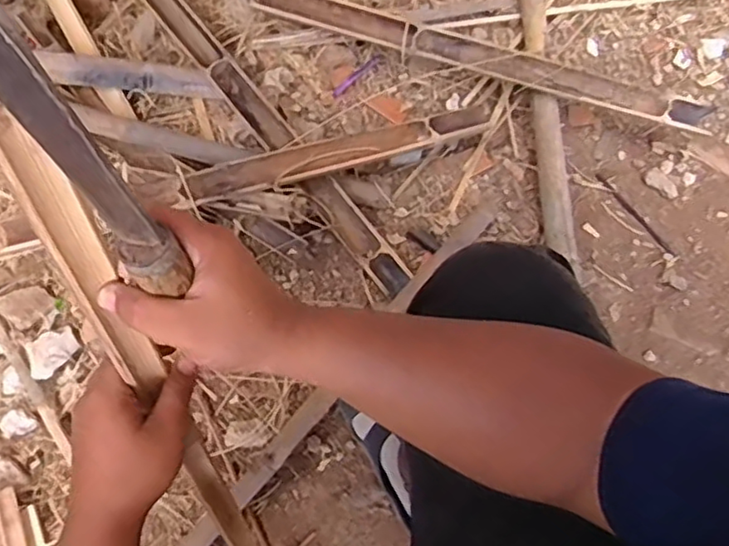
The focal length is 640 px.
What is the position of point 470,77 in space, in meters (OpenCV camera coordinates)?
(0.192, -0.355, 1.156)

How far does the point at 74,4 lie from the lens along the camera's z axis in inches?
45.45

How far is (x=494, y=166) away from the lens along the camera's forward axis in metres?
1.11

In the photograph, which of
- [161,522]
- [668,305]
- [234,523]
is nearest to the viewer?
[234,523]

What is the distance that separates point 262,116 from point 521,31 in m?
0.53

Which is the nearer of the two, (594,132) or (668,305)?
(668,305)

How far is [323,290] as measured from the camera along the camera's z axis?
3.333ft

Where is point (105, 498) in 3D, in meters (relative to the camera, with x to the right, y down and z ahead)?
(-0.168, 0.146, 0.412)

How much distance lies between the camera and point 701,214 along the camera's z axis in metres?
1.14

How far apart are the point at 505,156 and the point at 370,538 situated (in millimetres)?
672

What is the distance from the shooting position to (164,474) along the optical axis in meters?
0.44

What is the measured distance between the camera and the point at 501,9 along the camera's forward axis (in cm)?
122.9

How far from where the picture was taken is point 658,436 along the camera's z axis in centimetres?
39.5

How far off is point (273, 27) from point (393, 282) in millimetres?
526

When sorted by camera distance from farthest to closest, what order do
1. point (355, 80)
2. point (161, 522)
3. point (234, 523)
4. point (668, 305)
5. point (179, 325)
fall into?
point (355, 80), point (668, 305), point (161, 522), point (234, 523), point (179, 325)

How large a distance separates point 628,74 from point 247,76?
0.73 meters

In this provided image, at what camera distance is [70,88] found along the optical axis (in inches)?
42.60

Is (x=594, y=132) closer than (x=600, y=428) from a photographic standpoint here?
No

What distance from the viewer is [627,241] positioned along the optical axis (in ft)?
3.58

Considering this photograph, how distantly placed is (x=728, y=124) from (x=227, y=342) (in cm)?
116.1

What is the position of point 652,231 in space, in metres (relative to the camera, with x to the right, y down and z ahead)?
(0.499, -0.073, 1.106)

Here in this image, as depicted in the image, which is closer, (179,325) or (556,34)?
(179,325)

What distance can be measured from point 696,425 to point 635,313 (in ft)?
2.24
